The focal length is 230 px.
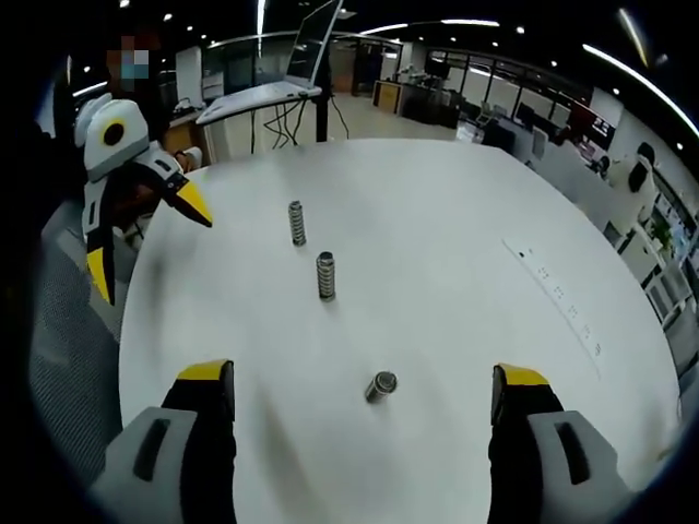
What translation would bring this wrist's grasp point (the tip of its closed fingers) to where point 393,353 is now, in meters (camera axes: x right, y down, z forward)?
(0.027, 0.017, 0.072)

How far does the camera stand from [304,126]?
293.7cm

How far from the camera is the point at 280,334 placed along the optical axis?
19.9 centimetres

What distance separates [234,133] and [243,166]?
3.266 m

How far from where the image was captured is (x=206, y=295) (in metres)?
0.216

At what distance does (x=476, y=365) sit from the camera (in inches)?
7.55

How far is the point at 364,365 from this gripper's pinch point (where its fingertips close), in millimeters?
68

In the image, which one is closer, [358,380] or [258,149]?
[358,380]

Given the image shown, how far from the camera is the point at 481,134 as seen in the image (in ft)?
12.379

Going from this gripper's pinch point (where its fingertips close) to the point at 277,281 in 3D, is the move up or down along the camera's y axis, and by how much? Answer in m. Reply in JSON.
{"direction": "up", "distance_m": 0.046}

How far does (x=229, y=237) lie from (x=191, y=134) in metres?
1.910

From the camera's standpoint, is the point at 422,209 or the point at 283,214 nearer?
the point at 283,214

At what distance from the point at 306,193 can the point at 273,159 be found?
0.177 m

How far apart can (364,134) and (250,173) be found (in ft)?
9.743

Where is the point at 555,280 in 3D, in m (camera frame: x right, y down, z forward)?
(0.326, 0.022, 0.281)

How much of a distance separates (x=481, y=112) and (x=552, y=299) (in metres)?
5.655

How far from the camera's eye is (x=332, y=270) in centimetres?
19.9

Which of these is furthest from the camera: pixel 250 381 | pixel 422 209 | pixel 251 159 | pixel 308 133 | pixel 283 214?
pixel 308 133

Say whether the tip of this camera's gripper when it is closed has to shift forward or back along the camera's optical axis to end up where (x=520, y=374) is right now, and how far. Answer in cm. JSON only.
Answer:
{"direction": "back", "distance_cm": 4.9}

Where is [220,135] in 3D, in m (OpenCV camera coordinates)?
(-1.349, -1.271, 1.683)

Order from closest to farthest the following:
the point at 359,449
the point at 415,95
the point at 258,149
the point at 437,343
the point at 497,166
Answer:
the point at 359,449 < the point at 437,343 < the point at 497,166 < the point at 258,149 < the point at 415,95

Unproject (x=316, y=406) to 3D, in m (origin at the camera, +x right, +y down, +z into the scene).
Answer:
(-0.034, 0.113, 0.160)

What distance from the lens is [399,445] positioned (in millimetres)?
141

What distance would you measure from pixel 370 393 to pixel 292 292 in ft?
0.421

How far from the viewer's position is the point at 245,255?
0.258m

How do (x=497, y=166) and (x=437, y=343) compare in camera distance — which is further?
(x=497, y=166)

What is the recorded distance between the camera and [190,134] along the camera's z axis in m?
1.274
